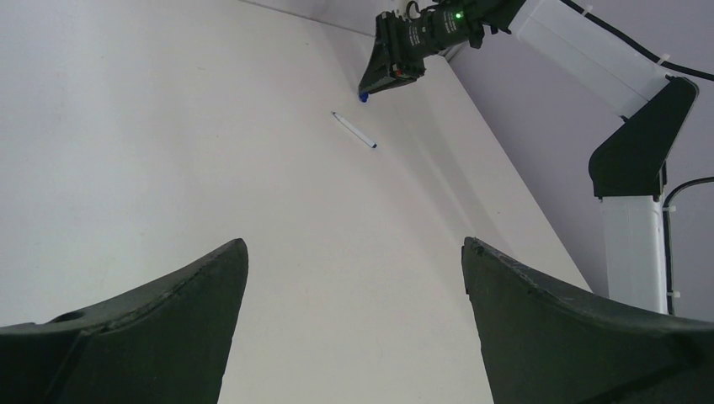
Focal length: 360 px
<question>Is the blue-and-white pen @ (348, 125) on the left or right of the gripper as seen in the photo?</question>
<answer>left</answer>
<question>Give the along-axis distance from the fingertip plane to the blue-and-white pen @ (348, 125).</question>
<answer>379 millimeters</answer>
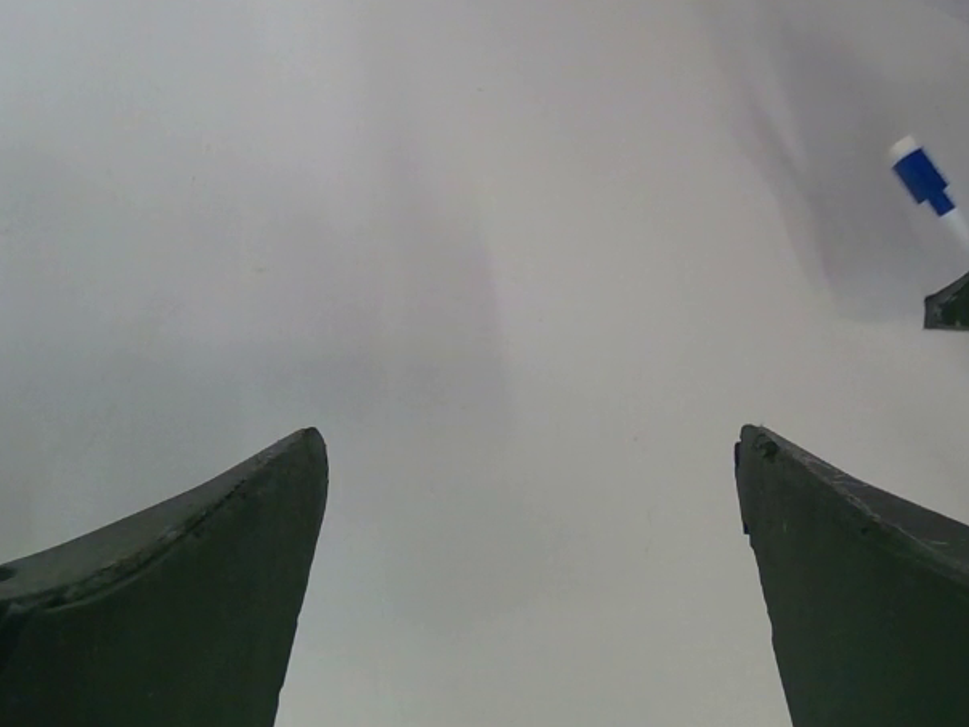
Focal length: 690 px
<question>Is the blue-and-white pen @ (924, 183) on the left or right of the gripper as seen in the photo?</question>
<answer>right</answer>
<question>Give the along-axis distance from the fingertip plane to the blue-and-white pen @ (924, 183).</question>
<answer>195 millimeters</answer>
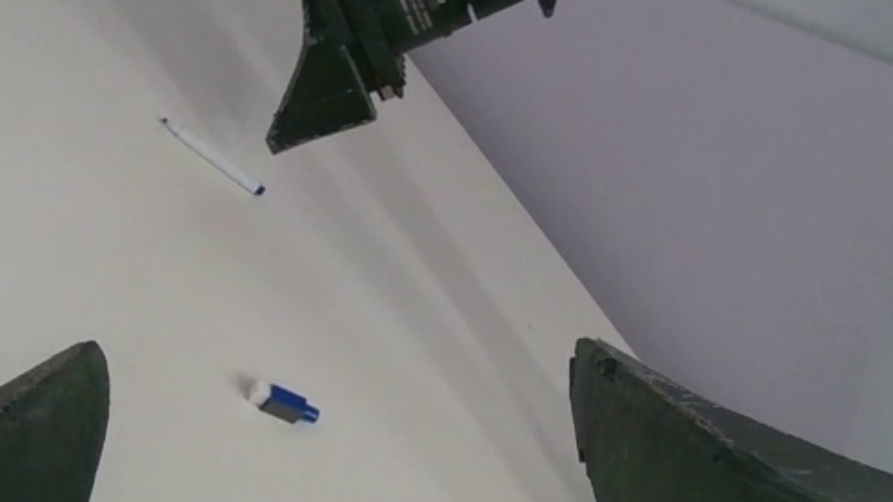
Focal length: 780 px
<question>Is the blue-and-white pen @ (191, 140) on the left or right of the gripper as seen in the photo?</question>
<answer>left</answer>
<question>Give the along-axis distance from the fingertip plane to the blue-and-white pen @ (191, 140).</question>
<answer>340 millimeters</answer>
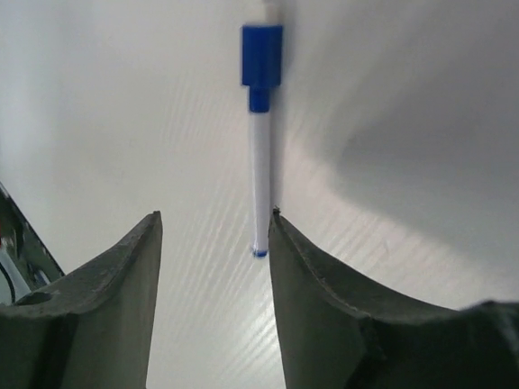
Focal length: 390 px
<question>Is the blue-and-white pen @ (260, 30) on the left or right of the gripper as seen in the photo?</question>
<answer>right</answer>
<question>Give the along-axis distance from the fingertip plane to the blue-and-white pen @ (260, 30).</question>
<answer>55 millimeters</answer>
